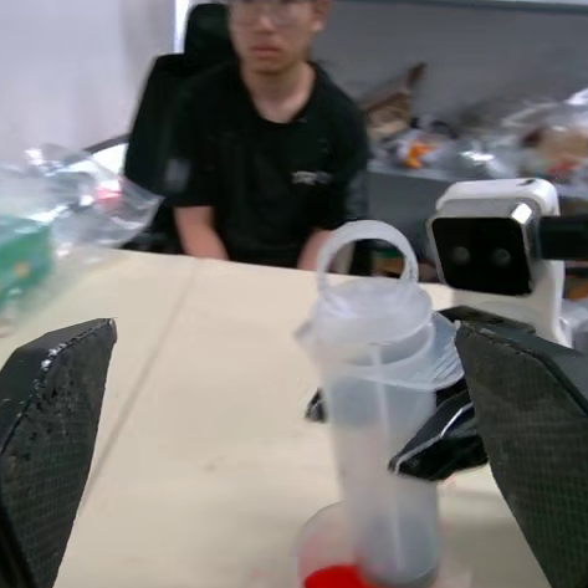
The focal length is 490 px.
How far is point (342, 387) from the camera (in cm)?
15.2
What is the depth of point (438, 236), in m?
0.21
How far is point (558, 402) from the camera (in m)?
0.07
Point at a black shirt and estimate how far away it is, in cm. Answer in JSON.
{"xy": [277, 183], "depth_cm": 93.1}
